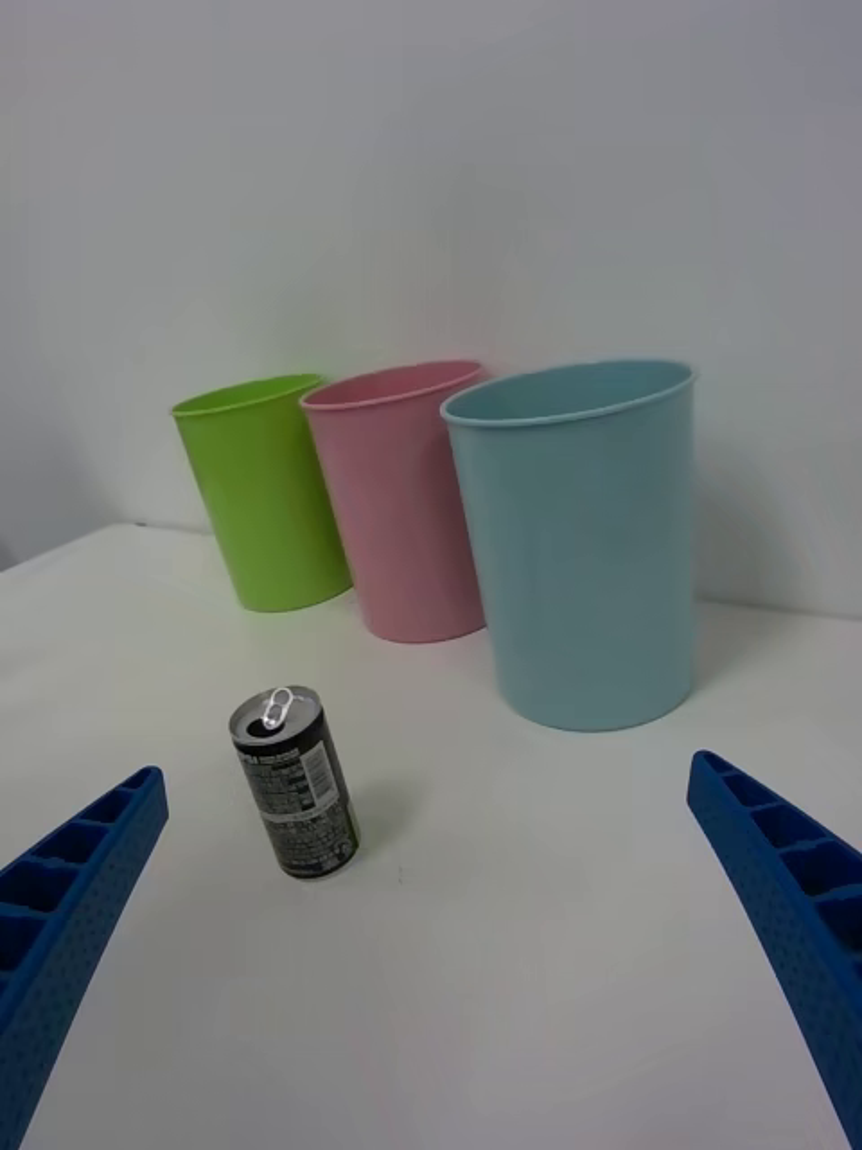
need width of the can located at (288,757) ~5.0 cm
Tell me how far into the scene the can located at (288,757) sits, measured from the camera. ~37.6 cm
